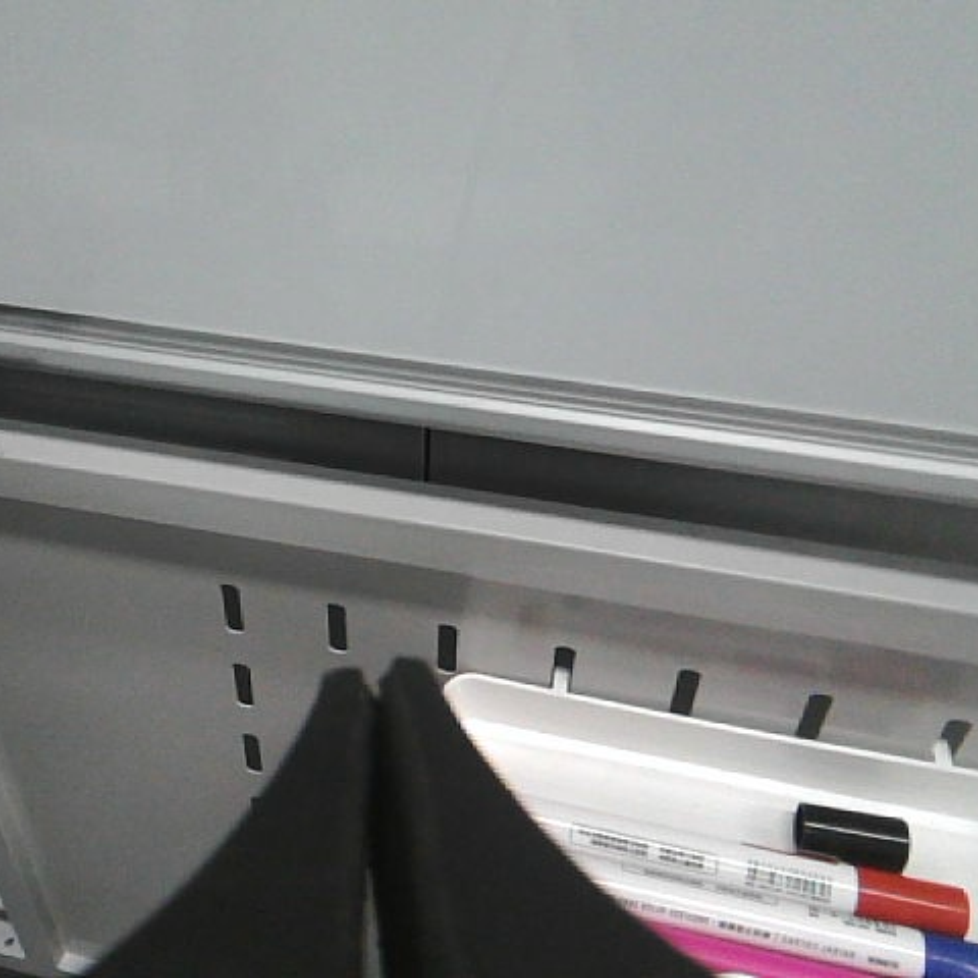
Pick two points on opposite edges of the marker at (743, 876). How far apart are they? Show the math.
Actual size ≈ 1.5 cm
Edges: (740, 896), (749, 848)
Size in pixels = √((749 - 740)² + (896 - 848)²) = 49 px
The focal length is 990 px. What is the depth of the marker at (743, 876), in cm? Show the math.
Distance from the camera = focal length · actual size / size in pixels = 990 · 1.5 / 49 = 30.3 cm
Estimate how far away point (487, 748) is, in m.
0.347
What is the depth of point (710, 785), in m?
0.341
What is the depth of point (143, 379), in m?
0.300
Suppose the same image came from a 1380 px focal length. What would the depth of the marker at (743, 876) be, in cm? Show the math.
Distance from the camera = focal length · actual size / size in pixels = 1380 · 1.5 / 49 = 42.2 cm
